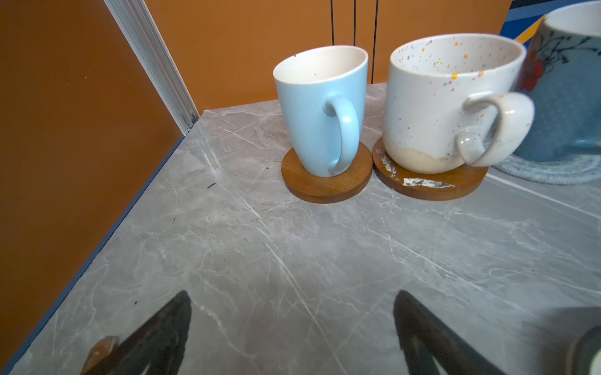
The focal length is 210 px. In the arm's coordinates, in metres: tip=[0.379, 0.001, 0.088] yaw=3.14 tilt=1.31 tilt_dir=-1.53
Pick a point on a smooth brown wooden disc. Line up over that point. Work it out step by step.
Smooth brown wooden disc: pixel (462, 180)
Going straight down, the gripper lands at: (309, 349)
Error right in the image ≈ 0.158 m
Error up in the image ≈ 0.113 m
Image right, in the arm's axes = (cos(yaw), sin(yaw)) = (cos(3.14), sin(3.14)) = (-1.000, 0.002)
Image up, in the arm's axes = (-sin(yaw), cos(yaw)) = (-0.002, -1.000)
Move = error right * image right + error up * image up = 0.158 * (-1.000, 0.002) + 0.113 * (-0.002, -1.000) = (-0.158, -0.113) m
New position = tip + move = (0.379, 0.001) + (-0.158, -0.113) = (0.221, -0.112) m
Distance to move = sqrt((-0.158)^2 + (-0.113)^2) = 0.194 m
Lined up before moving (within 0.02 m)? 0.194 >= 0.02, so no
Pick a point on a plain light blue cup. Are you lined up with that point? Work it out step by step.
Plain light blue cup: pixel (305, 94)
Going straight down, the gripper lands at: (309, 349)
Error right in the image ≈ 0.019 m
Error up in the image ≈ 0.130 m
Image right, in the arm's axes = (cos(yaw), sin(yaw)) = (cos(3.14), sin(3.14)) = (-1.000, 0.002)
Image up, in the arm's axes = (-sin(yaw), cos(yaw)) = (-0.002, -1.000)
Move = error right * image right + error up * image up = 0.019 * (-1.000, 0.002) + 0.130 * (-0.002, -1.000) = (-0.019, -0.130) m
New position = tip + move = (0.379, 0.001) + (-0.019, -0.130) = (0.360, -0.129) m
Distance to move = sqrt((-0.019)^2 + (-0.130)^2) = 0.131 m
Lined up (within 0.02 m)? 0.131 >= 0.02, so no
